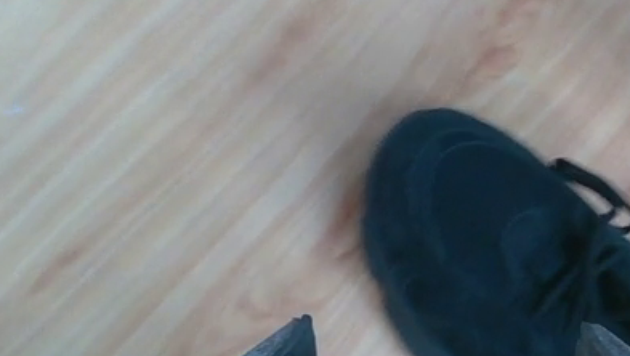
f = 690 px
the depth at pixel column 146, row 247? -> Approximately 12.7 inches
Camera-to-pixel column 40, row 164 range? -> Approximately 12.8 inches
Quick one: pixel column 359, row 246 or pixel column 534, row 350, which is farther out from the camera? -> Pixel column 359, row 246
Could you work out the distance between pixel column 350, row 297 and pixel column 359, row 246? -> Approximately 1.0 inches
What's the depth to pixel column 358, row 32? -> Approximately 13.9 inches
depth of pixel column 425, row 84 -> Approximately 13.9 inches
the depth at pixel column 350, row 297? -> Approximately 12.9 inches
